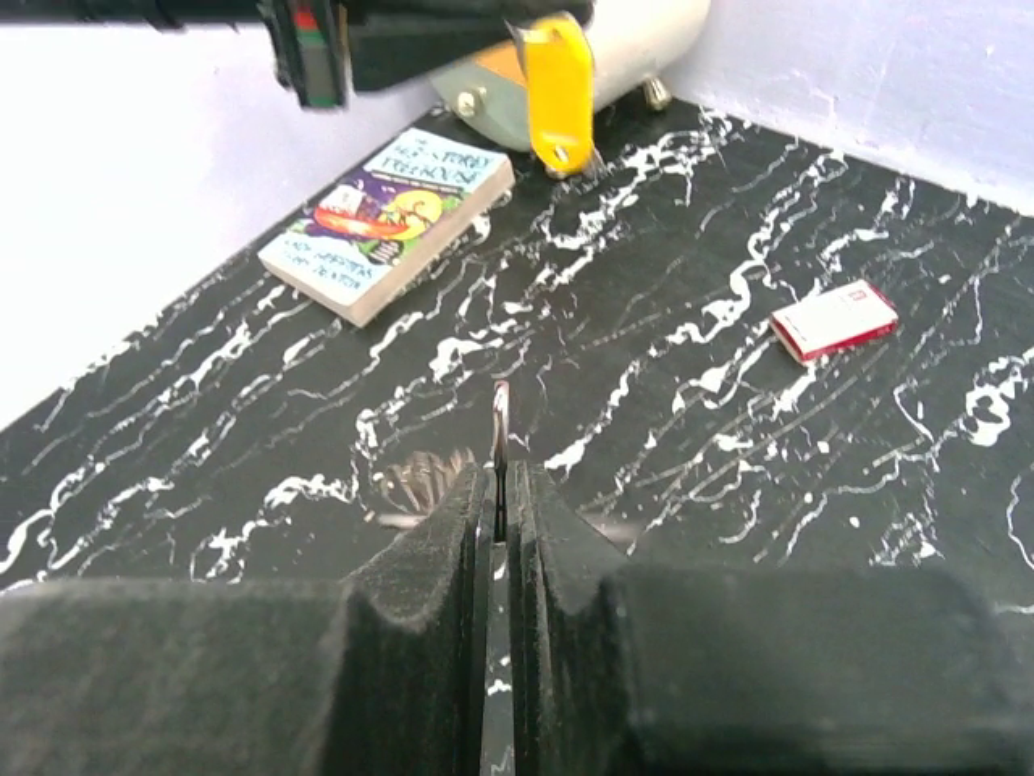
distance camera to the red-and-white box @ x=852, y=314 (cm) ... 41.8
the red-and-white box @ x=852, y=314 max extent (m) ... 0.075
